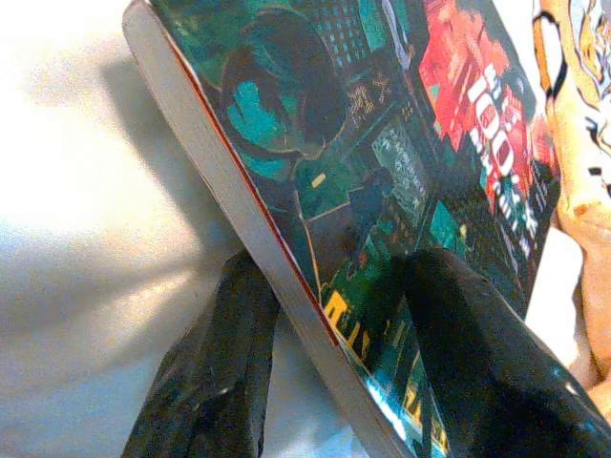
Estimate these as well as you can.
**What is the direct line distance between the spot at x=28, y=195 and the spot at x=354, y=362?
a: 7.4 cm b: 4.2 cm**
a: 7.4 cm

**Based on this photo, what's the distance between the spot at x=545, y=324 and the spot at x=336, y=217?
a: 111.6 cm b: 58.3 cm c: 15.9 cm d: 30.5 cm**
c: 15.9 cm

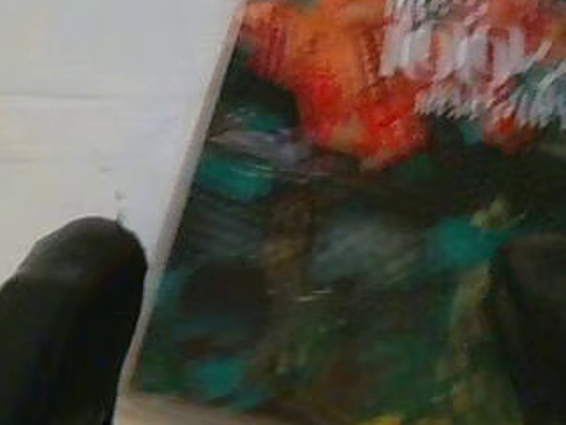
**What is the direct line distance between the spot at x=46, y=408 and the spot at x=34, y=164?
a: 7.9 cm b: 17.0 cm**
b: 17.0 cm

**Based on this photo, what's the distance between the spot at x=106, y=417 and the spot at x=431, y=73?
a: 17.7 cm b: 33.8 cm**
a: 17.7 cm

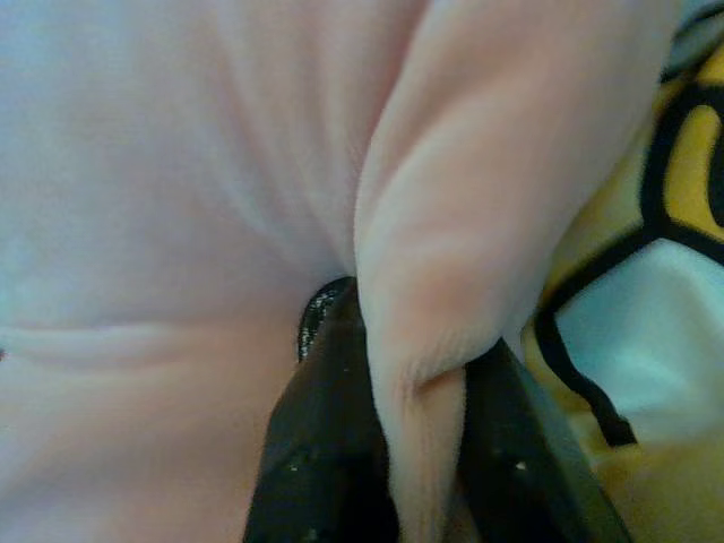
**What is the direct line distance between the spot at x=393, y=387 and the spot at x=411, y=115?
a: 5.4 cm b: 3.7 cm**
b: 3.7 cm

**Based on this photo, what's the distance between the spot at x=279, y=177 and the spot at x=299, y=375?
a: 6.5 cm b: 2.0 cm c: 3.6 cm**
c: 3.6 cm

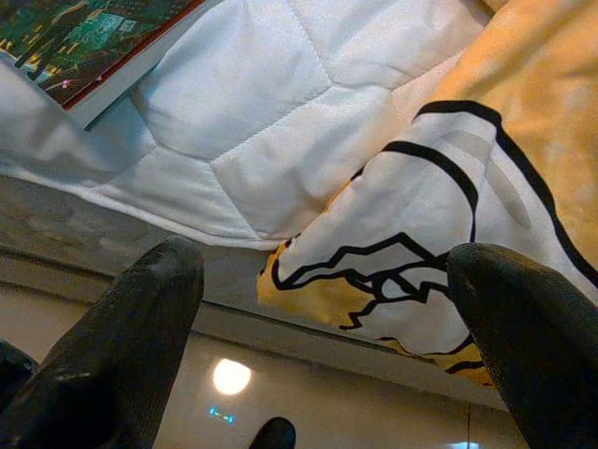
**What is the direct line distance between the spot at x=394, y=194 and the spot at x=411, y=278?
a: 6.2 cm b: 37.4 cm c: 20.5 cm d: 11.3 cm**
a: 6.2 cm

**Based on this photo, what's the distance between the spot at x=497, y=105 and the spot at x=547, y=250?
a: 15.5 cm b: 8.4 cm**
b: 8.4 cm

